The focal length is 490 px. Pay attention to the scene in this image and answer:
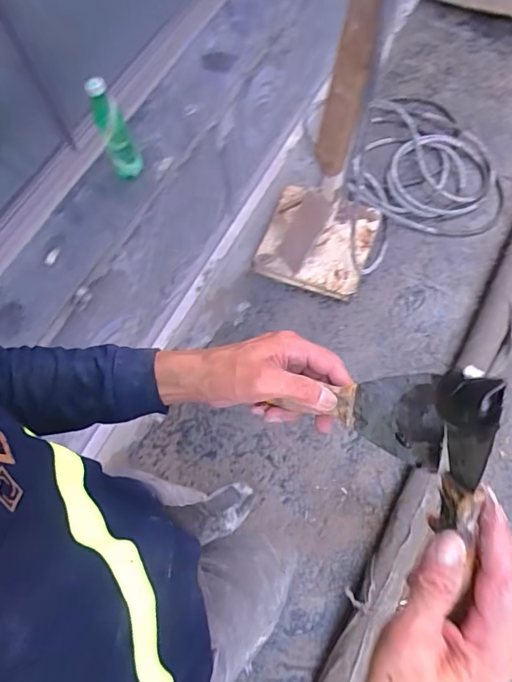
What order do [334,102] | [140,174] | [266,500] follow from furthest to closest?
1. [266,500]
2. [140,174]
3. [334,102]

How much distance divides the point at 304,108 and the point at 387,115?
33.6 centimetres

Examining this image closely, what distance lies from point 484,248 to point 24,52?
154.8 cm

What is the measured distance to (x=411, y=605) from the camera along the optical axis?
10.99 inches

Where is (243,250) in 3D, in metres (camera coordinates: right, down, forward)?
(-0.048, -0.336, 1.795)

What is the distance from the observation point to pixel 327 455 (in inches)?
58.86

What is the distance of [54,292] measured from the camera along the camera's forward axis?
109.1cm

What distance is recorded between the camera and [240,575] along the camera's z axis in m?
0.719

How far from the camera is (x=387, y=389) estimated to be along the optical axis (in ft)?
1.296

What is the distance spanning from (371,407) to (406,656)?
0.593 ft

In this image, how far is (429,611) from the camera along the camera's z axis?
0.901ft

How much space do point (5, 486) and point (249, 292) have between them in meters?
1.482

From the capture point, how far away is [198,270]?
67.66 inches

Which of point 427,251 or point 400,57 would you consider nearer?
point 427,251

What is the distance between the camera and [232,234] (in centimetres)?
183.9

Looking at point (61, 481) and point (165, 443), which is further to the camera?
point (165, 443)

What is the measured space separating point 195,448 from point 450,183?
1.377 m

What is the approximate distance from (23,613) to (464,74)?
2484 millimetres

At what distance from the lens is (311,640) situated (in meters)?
1.318

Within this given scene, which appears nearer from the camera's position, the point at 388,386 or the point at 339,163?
the point at 388,386

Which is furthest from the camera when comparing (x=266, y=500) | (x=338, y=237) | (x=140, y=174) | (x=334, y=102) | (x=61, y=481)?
(x=338, y=237)

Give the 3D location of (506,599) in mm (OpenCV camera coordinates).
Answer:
(140, 145, 271)

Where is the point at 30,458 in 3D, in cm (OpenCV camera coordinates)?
(-14.7, 7.6, 31.6)
